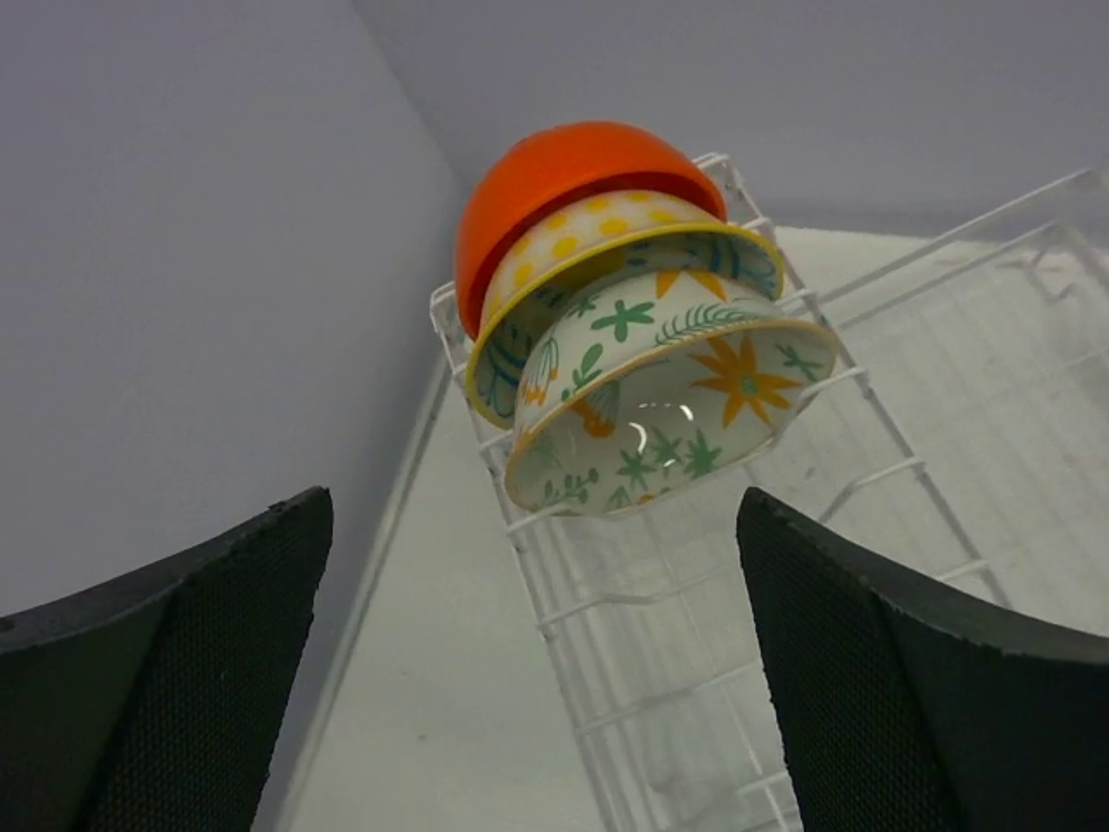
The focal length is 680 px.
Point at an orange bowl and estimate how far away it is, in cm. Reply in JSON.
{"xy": [560, 165], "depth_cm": 22.9}
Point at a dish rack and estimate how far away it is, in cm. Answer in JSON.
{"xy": [976, 337], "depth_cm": 49.1}
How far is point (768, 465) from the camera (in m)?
0.50
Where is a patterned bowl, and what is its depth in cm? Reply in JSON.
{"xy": [661, 382], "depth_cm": 28.3}
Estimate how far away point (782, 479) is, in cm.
49.6
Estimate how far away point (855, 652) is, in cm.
9.0
